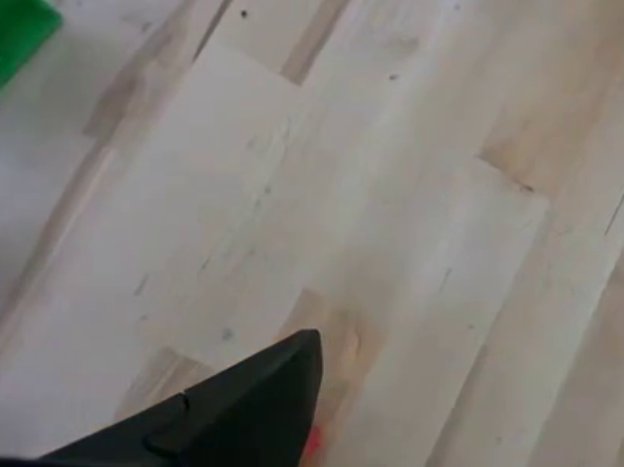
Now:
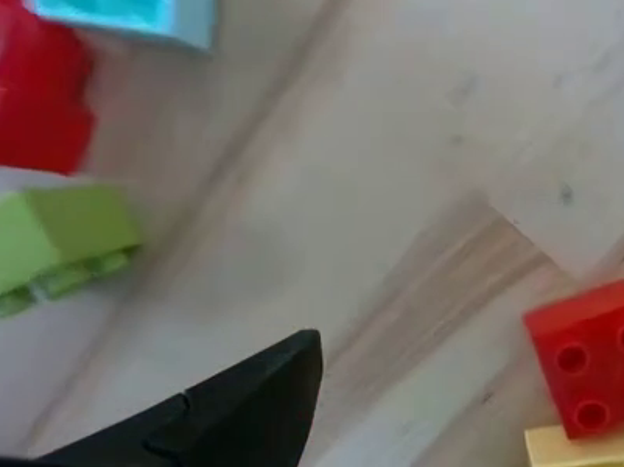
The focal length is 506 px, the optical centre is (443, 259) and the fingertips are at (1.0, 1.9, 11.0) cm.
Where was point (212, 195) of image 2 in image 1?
out of view
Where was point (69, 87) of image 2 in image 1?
out of view
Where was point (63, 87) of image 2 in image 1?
out of view
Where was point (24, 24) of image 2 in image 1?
out of view
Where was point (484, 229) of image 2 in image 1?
[177, 367]
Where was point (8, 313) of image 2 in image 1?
out of view
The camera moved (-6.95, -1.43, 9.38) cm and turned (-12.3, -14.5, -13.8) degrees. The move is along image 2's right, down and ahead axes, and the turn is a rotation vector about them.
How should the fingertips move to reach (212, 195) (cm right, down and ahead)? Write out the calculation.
In image 1: out of view, so can't triangulate
Depth by eye ≈ 14.3 cm
Right of the camera = (x - centre x) × depth / focal length = (212 - 443) × 14.3 / 506 = -6.5 cm
Down from the camera = (y - centre y) × depth / focal length = (195 - 259) × 14.3 / 506 = -1.8 cm
From the fingertips = (right, down, depth) - fingertips = (-6.5, -1.8, 14.3) - (1.0, 1.9, 11.0) = (-7.5, -3.7, 3.3) cm
Between the fingers? no
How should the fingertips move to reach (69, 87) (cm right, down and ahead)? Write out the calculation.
In image 1: out of view, so can't triangulate
Depth by eye ≈ 12.9 cm
Right of the camera ≈ -9.7 cm
Down from the camera ≈ -4.4 cm
From the fingertips = (right, down, depth) - fingertips = (-9.7, -4.4, 12.9) - (1.0, 1.9, 11.0) = (-10.7, -6.3, 1.9) cm
Between the fingers? no
